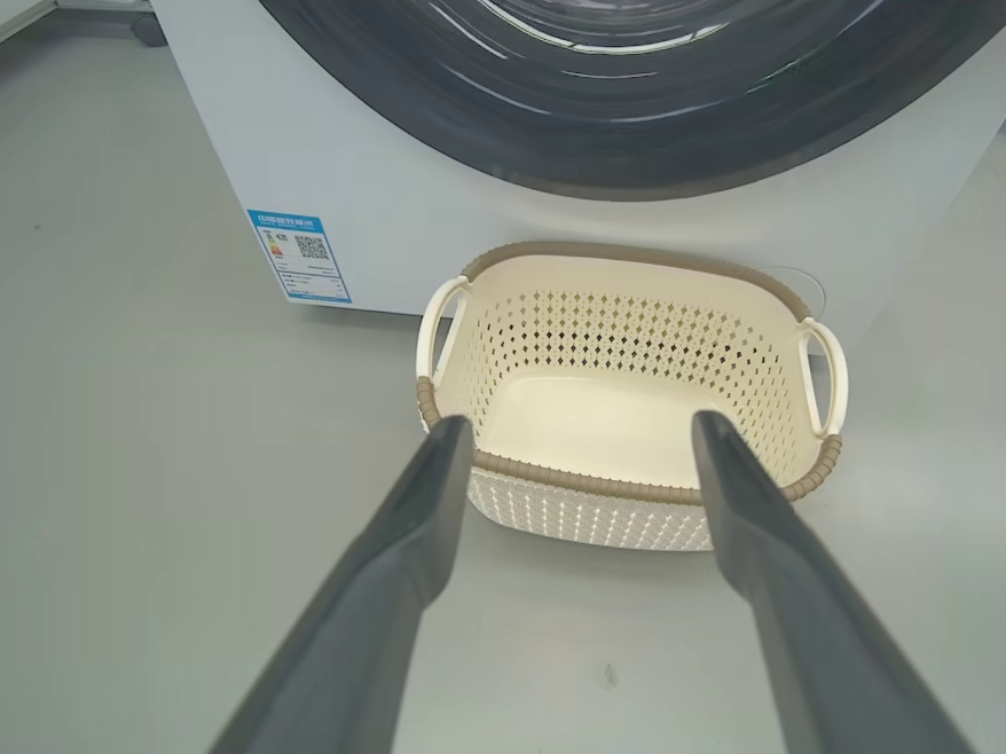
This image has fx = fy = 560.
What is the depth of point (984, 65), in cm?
34.6
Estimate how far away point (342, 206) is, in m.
0.47
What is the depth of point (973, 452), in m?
0.56
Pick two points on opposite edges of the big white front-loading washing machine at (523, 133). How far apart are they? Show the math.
True span ≈ 57.8 cm
Endpoints: (209, 133), (993, 133)
Span in pixels = 993 - 209 = 784 px
